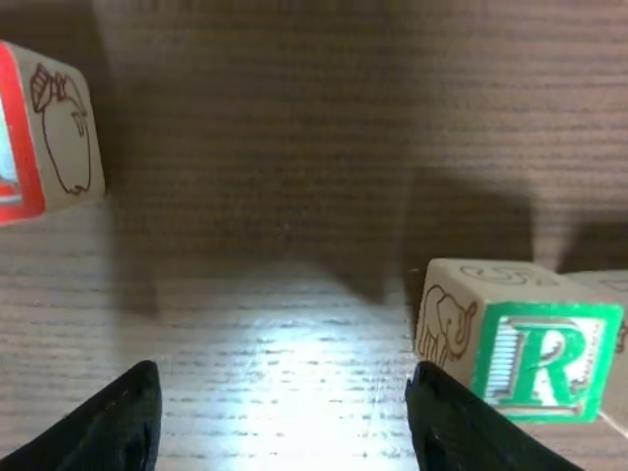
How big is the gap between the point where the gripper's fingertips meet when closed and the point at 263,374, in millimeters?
24

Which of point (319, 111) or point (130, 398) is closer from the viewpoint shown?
point (130, 398)

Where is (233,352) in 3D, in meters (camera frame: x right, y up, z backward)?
(-0.022, -0.032, -0.114)

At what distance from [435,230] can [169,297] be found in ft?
0.236

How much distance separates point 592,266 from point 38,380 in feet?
0.508

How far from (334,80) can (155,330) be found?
0.079 m

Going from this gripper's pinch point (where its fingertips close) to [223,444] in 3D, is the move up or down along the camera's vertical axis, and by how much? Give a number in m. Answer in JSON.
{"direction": "down", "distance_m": 0.026}

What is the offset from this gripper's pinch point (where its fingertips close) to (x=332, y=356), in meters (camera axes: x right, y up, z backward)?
(0.013, 0.000, -0.024)

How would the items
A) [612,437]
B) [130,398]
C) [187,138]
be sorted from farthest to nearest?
[612,437], [187,138], [130,398]

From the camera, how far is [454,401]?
0.075 meters

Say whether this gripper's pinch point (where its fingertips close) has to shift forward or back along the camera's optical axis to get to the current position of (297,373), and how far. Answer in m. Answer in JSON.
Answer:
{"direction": "forward", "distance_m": 0.023}

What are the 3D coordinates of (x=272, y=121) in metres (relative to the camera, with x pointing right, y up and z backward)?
(-0.010, 0.028, -0.103)

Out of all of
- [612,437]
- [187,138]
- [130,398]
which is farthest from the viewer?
[612,437]

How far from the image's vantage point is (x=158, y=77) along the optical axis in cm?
9.7

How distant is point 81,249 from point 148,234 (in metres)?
0.017

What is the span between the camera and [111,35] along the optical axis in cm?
9.4

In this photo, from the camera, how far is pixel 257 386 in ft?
0.386

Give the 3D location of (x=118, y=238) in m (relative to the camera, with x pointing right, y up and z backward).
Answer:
(-0.050, -0.001, -0.104)

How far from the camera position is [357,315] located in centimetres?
11.7

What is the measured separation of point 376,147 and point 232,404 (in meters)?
0.080

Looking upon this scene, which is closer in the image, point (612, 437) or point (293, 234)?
point (293, 234)

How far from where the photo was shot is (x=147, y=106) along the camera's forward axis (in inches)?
3.86

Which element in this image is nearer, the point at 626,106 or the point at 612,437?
the point at 626,106

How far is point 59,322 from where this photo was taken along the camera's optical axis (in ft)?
0.350

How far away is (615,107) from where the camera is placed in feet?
0.370

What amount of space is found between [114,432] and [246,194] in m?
0.059

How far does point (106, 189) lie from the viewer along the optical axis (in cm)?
10.1
